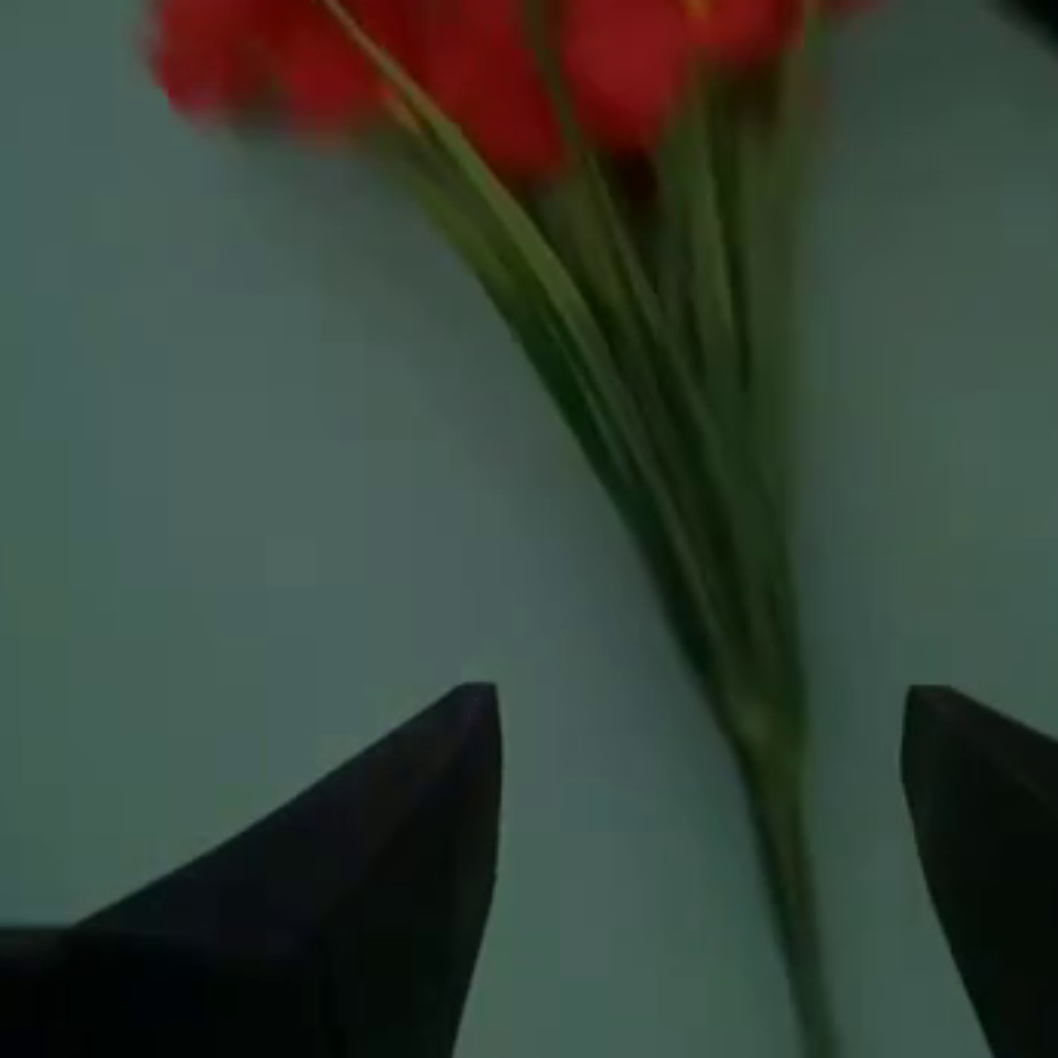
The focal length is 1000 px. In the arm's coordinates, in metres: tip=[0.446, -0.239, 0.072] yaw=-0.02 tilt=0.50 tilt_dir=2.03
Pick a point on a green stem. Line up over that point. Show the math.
Green stem: pixel (769, 802)
Where the gripper would land: (770, 694)
Gap right in the picture ≈ -0.001 m
Gap up in the picture ≈ -0.018 m
Picture right, in the arm's axes = (cos(yaw), sin(yaw)) = (cos(-0.02), sin(-0.02)) = (1.000, -0.020)
Picture up, in the arm's axes = (-sin(yaw), cos(yaw)) = (0.020, 1.000)
Move = gap right × picture right + gap up × picture up = -0.001 × (1.000, -0.020) + (-0.018) × (0.020, 1.000) = (-0.001, -0.018) m
Goal = tip + move = (0.446, -0.239) + (-0.001, -0.018) = (0.445, -0.257) m
Distance to move = √((-0.001)² + (-0.018)²) = 0.018 m
Lined up before moving (within 0.02 m)? 0.018 < 0.02, so yes
